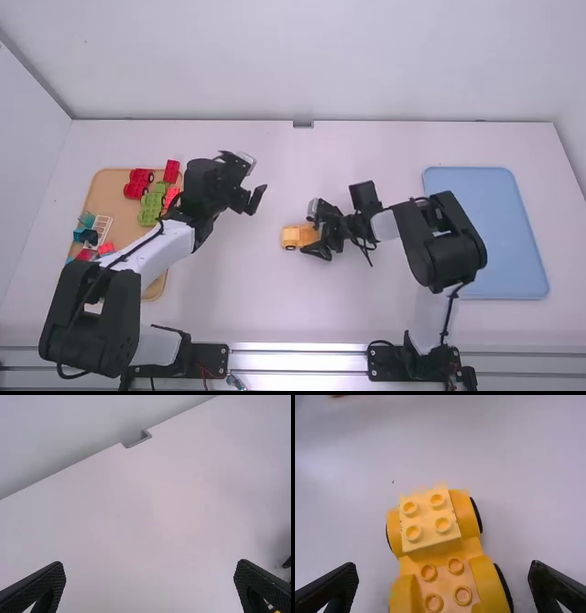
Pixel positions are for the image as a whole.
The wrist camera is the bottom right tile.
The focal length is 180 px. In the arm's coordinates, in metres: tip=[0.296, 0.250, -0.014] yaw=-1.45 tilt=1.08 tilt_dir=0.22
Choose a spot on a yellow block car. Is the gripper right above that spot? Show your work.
Yellow block car: at (432, 542)
Spot straight below the gripper: (442, 572)
Offset right in the picture ≈ -0.003 m
Offset up in the picture ≈ 0.011 m
Picture right, in the arm's axes = (cos(yaw), sin(yaw)) = (cos(-1.45), sin(-1.45)) = (0.121, -0.993)
Picture up, in the arm's axes = (-sin(yaw), cos(yaw)) = (0.993, 0.121)
Move = offset right × picture right + offset up × picture up = -0.003 × (0.121, -0.993) + 0.011 × (0.993, 0.121) = (0.011, 0.004) m
New position = tip + move = (0.296, 0.250) + (0.011, 0.004) = (0.307, 0.254) m
Distance to move = √(0.011² + 0.004²) = 0.012 m
Lined up (within 0.02 m)? 0.012 < 0.02, so yes
